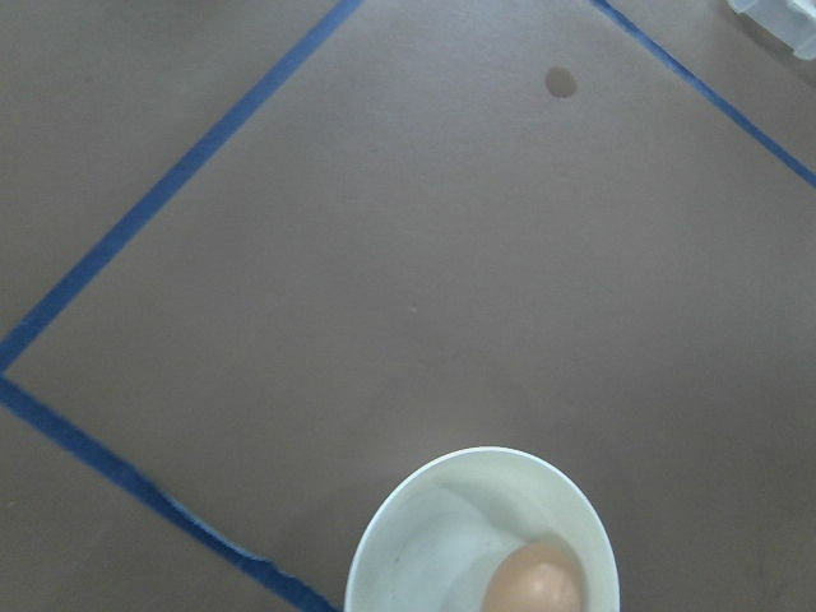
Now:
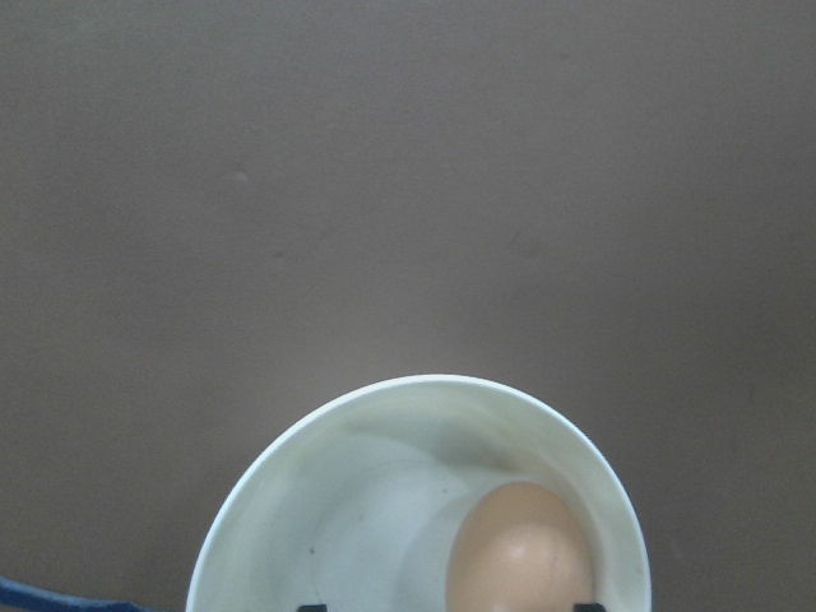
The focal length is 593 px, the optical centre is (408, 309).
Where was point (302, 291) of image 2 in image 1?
[428, 388]
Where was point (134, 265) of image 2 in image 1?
[335, 344]
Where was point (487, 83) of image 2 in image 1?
[560, 294]
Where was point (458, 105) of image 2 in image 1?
[541, 302]
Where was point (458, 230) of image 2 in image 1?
[527, 376]
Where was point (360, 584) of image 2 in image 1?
[421, 592]
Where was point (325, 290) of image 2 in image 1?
[441, 391]
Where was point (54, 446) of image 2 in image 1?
[257, 443]
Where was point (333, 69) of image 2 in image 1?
[475, 263]
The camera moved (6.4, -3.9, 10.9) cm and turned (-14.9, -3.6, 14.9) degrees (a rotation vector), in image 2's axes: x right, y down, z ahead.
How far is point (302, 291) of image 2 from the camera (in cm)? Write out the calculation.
Match in image 1: (428, 388)
Lens distortion: small
With the camera's turn undone = (428, 388) rotated by (14.9, 3.6, -14.9) degrees = (465, 222)
Parallax in x = 465 - 302 = 163 px
Pixels from centre = 465 - 408 = 57 px
Depth = (focal length * move right - pixels from centre * move ahead) / parallax = (593 * 6.4 - 57 * 10.9) / 163 = (3795.2 - 621.3) / 163 = 3173.9 / 163 = 19.5 cm
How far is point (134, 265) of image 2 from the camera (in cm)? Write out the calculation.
Match in image 1: (335, 344)
Lens distortion: small
With the camera's turn undone = (335, 344) rotated by (14.9, 3.6, -14.9) degrees = (363, 203)
Parallax in x = 363 - 134 = 229 px
Pixels from centre = 363 - 408 = -45 px
Depth = (focal length * move right - pixels from centre * move ahead) / parallax = (593 * 6.4 - (-45) * 10.9) / 229 = (3795.2 - (-490.5)) / 229 = 4285.7 / 229 = 18.7 cm
